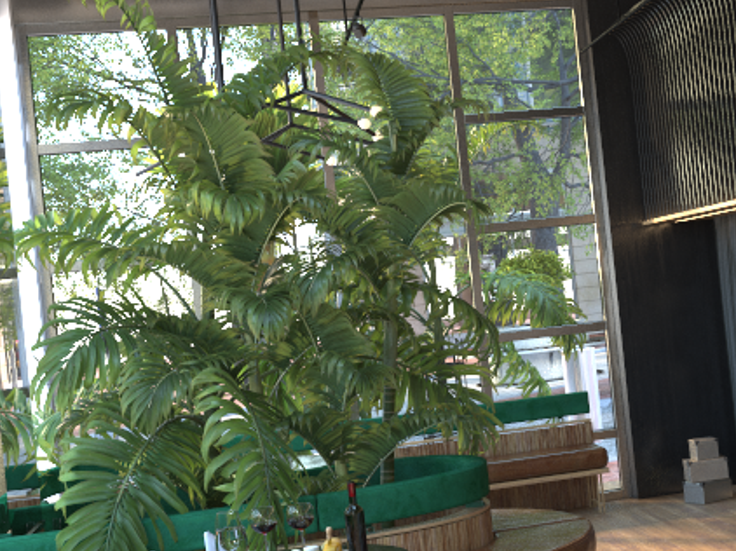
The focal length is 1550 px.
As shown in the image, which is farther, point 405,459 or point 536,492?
point 536,492

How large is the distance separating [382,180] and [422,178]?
1.12 feet

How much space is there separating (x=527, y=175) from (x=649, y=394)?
74.0 inches

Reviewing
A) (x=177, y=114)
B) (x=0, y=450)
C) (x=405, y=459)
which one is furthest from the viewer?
(x=405, y=459)

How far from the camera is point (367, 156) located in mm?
7947

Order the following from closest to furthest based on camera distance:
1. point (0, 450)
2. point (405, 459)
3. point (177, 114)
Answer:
point (0, 450)
point (177, 114)
point (405, 459)

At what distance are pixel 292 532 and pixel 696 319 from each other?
17.2 ft

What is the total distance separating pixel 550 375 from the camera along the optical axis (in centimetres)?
1157

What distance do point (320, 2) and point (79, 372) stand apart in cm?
494

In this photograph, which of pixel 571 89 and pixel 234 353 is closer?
pixel 234 353

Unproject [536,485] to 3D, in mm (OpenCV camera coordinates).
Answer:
(1214, 1538, 11363)

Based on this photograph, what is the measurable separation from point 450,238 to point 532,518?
3872 mm

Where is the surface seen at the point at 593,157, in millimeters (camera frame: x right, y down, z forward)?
(1665, -885, 11574)

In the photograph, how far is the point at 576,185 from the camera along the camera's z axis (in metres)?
11.6

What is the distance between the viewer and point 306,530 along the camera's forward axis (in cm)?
706

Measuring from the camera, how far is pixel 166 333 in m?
7.69

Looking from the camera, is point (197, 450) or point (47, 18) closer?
point (197, 450)

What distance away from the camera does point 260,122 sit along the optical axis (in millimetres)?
11464

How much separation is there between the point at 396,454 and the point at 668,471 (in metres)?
2.00

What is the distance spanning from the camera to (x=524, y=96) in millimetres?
11610

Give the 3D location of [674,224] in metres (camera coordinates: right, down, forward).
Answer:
(2.25, -0.38, 11.44)

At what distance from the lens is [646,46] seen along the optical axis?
35.8 ft

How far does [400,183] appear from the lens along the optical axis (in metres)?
7.58
